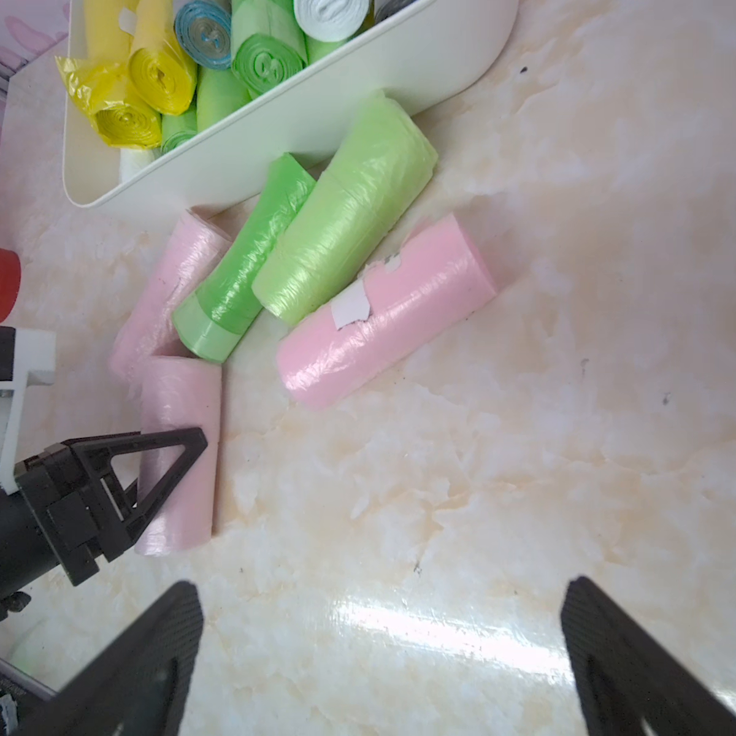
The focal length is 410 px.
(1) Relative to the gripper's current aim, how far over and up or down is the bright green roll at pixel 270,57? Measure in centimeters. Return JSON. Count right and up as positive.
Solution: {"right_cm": -6.5, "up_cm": 13.4}
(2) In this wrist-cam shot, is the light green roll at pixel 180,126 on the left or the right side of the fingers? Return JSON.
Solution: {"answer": "left"}
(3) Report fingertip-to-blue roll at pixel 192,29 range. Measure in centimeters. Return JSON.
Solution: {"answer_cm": 34.7}
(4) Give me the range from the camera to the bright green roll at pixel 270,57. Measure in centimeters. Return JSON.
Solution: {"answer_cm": 25.0}
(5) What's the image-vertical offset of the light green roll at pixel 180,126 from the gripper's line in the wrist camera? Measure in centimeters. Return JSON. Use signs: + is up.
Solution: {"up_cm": 10.2}
